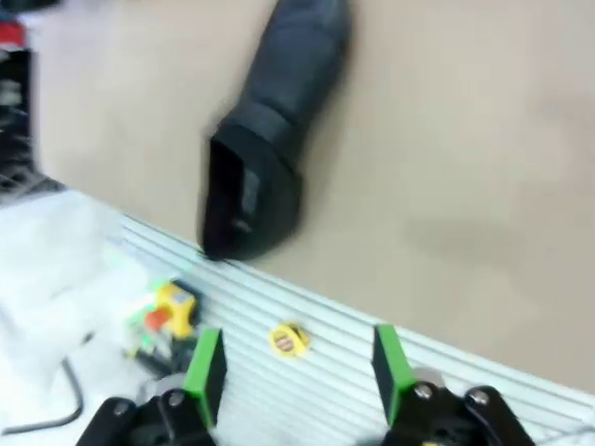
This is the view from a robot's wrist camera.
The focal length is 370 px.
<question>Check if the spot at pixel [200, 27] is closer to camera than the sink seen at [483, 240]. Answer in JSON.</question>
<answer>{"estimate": null}</answer>
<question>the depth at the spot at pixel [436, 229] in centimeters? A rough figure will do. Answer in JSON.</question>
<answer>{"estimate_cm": 30}</answer>
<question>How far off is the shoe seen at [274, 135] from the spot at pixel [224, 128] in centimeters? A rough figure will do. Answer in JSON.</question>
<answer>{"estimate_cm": 4}</answer>
